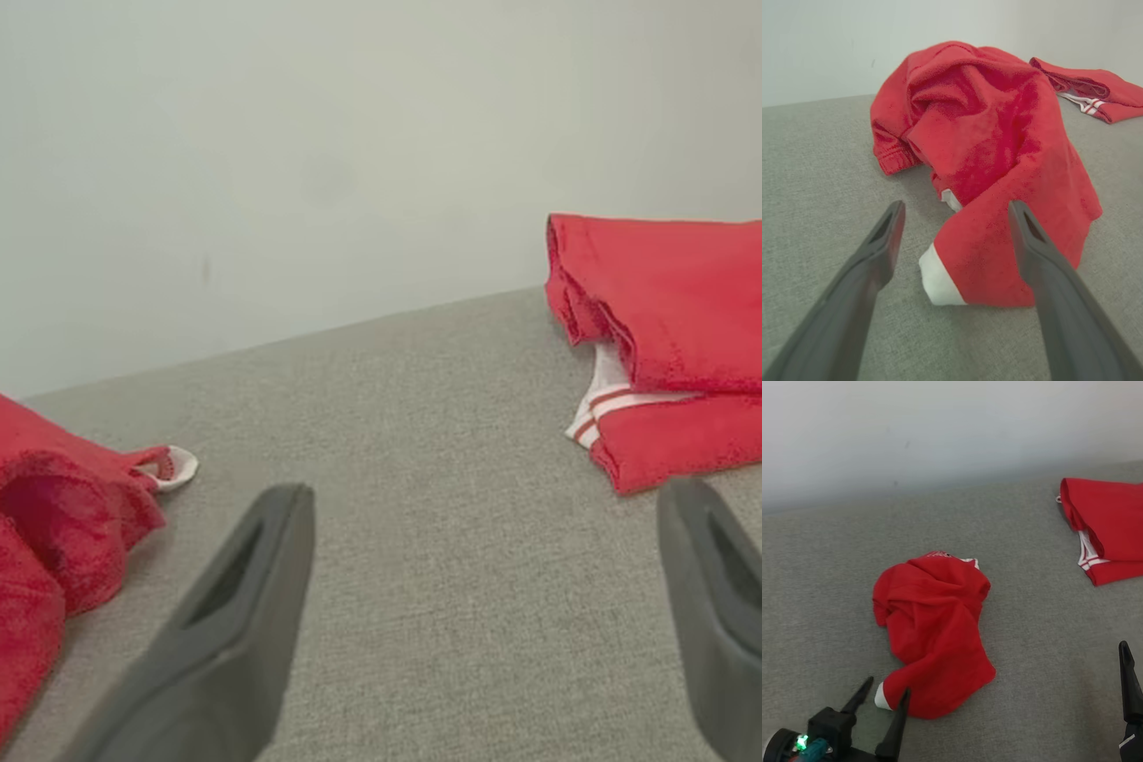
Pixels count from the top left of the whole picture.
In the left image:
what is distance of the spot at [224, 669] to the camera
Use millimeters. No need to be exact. Approximately 81 mm
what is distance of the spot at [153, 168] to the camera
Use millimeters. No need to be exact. Approximately 623 mm
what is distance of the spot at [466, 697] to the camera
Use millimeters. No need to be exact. Approximately 226 mm
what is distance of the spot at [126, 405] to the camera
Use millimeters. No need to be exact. Approximately 454 mm
